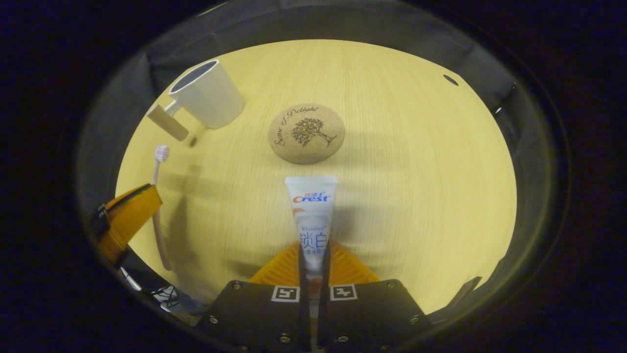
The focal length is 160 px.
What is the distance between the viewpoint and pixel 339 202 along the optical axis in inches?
5.47

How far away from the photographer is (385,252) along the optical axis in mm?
123

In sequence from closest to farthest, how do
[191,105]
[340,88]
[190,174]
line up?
[191,105] < [190,174] < [340,88]

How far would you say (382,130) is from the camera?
0.156 metres

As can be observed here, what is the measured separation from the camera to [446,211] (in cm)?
12.7

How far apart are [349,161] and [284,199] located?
7.4 centimetres

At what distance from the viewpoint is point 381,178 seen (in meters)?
0.142

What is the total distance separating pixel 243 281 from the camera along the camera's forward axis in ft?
0.224

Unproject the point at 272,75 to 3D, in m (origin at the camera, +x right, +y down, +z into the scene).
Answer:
(-0.068, -0.194, 0.195)

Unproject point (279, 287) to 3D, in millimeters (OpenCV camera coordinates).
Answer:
(-19, 68, 68)

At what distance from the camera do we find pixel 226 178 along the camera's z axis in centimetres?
15.1

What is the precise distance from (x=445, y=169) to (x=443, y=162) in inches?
0.42

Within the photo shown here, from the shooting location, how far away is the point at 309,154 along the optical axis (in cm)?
14.8

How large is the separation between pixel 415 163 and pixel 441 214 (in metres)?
0.072

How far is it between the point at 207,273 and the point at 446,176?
0.314 metres

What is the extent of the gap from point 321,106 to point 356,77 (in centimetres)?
10.5

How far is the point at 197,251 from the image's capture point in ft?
0.430

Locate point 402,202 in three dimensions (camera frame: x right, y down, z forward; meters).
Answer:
(0.086, 0.024, 0.135)

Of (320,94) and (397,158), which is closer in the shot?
(397,158)

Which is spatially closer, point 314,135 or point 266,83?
point 314,135

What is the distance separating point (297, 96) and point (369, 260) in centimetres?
22.6

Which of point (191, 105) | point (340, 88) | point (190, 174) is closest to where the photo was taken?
point (191, 105)

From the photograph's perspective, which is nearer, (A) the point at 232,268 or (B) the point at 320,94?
(A) the point at 232,268
